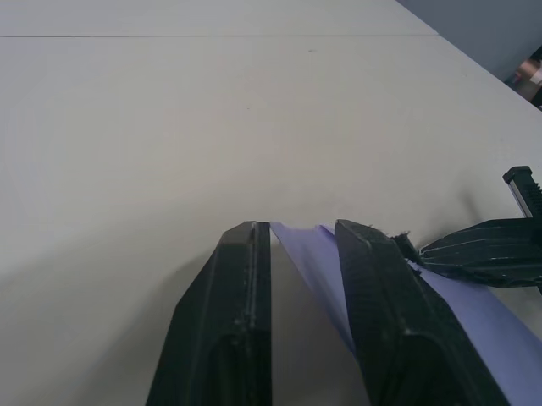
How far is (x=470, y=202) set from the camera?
215 mm

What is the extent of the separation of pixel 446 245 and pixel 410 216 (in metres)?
0.032

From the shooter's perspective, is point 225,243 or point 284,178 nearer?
point 225,243

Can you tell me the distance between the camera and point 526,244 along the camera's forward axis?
146mm

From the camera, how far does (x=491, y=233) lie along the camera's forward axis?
15.2cm

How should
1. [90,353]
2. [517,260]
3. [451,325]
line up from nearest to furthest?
[451,325] < [90,353] < [517,260]

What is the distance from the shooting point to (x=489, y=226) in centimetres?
15.5

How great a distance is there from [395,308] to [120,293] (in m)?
0.084

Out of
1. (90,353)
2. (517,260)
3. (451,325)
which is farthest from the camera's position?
(517,260)

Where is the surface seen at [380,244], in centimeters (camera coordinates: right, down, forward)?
(2.4, 0.9, 7.4)

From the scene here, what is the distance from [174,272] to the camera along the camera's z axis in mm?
115

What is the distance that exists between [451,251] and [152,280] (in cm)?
12.7

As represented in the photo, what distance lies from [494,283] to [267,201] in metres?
0.108

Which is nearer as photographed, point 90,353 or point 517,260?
point 90,353

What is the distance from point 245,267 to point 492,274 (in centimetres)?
12.8

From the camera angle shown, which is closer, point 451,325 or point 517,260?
point 451,325

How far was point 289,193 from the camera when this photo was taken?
0.536ft

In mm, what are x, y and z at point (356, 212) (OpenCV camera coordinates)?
(43, 5, 169)

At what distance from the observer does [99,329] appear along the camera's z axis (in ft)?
0.316

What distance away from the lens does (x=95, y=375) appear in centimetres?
8.7

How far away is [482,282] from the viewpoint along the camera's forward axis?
149 mm

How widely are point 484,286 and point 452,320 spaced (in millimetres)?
115

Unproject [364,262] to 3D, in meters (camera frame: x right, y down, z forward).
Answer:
(0.020, 0.013, 0.073)
